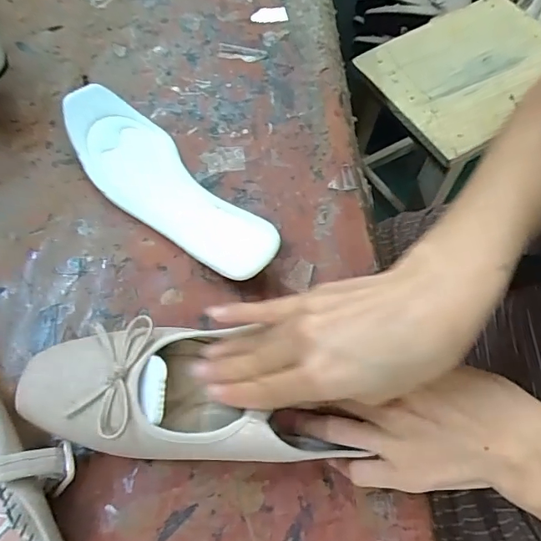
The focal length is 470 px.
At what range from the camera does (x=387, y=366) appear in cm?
23.2

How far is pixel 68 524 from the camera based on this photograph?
291mm

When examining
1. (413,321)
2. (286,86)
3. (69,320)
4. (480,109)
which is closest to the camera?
(413,321)

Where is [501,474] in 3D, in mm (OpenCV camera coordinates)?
(127, 112, 257)

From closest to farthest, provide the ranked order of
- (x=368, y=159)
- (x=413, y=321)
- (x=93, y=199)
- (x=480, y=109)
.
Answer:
(x=413, y=321) < (x=93, y=199) < (x=480, y=109) < (x=368, y=159)

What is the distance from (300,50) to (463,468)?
40.7 centimetres

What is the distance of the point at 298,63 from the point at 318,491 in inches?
15.41

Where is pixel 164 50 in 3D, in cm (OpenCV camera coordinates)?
(-10.9, -22.6, 48.1)

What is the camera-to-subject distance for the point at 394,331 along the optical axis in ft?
0.77

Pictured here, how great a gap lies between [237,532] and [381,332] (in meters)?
0.17

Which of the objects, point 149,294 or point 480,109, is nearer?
point 149,294

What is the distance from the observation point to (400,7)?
110.2cm

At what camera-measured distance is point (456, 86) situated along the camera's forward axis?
0.73 m

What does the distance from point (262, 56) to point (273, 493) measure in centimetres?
40.2

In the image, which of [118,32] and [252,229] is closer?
[252,229]

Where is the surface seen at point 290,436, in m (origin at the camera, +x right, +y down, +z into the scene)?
(0.013, 0.107, 0.303)

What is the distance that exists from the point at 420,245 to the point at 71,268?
26.6 centimetres

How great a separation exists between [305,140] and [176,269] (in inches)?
6.67

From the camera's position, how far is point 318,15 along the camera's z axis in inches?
19.53

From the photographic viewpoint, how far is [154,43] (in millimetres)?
485

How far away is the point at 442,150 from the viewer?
0.67 metres

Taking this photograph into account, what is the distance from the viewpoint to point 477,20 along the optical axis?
78.4cm

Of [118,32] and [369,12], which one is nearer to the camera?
[118,32]
